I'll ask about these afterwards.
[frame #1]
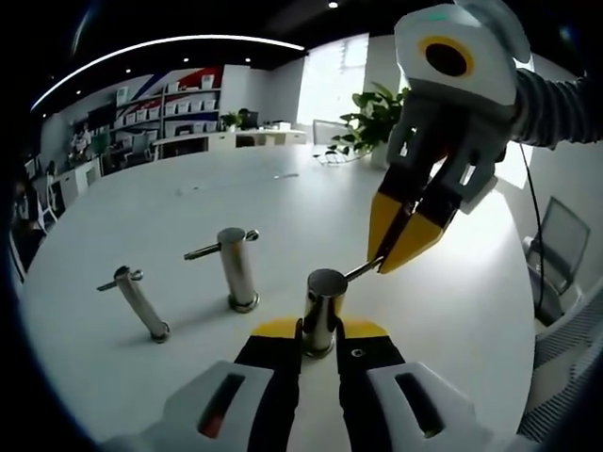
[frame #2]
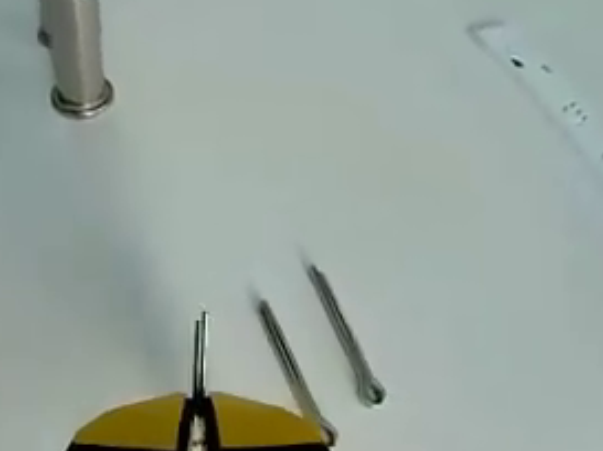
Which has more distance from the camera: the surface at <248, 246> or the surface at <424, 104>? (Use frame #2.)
the surface at <424, 104>
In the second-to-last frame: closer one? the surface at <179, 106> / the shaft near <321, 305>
the shaft near <321, 305>
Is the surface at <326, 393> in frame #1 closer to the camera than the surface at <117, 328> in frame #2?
yes
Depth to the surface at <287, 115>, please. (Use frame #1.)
4.06 m
